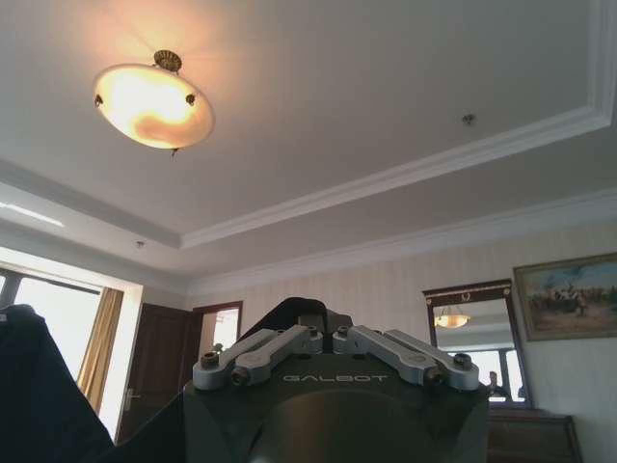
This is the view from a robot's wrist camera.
[INFO] more distant: the spot at pixel (58, 151) or the spot at pixel (47, 83): The spot at pixel (58, 151).
[INFO] more distant: the spot at pixel (153, 143) or the spot at pixel (53, 217): The spot at pixel (53, 217).
[INFO] more distant: the spot at pixel (229, 255) or the spot at pixel (539, 409): The spot at pixel (229, 255).
[INFO] camera depth of the spot at pixel (559, 244): 2.97 m.
